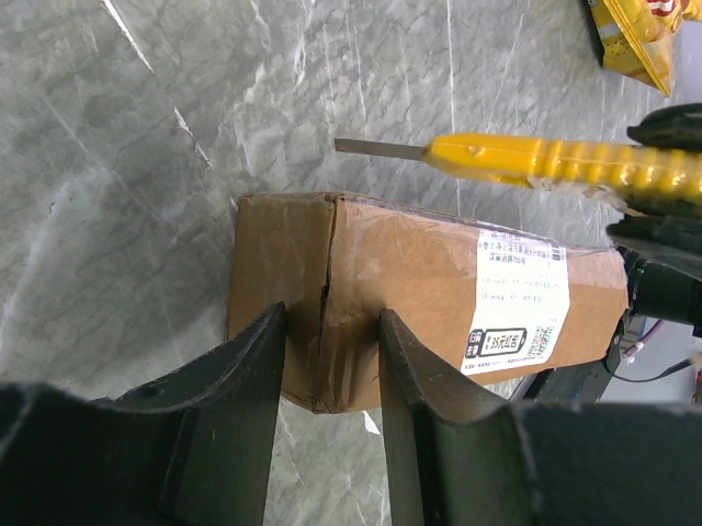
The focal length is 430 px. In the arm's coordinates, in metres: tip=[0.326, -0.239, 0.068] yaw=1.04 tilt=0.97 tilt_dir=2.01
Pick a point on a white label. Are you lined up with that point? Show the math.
White label: at (522, 296)
Spot straight below the gripper: (332, 316)
Gap right in the image: about 0.096 m
Gap up in the image: about -0.001 m
Image right, in the arm's axes = (cos(yaw), sin(yaw)) = (cos(1.04), sin(1.04)) = (0.506, 0.862)
Image up, in the arm's axes = (-sin(yaw), cos(yaw)) = (-0.862, 0.506)
Move = gap right * image right + gap up * image up = 0.096 * (0.506, 0.862) + (-0.001) * (-0.862, 0.506) = (0.049, 0.082) m
Goal = tip + move = (0.326, -0.239) + (0.049, 0.082) = (0.375, -0.157) m
Distance to move = sqrt(0.049^2 + 0.082^2) = 0.096 m
Lined up (within 0.02 m)? 0.096 >= 0.02, so no
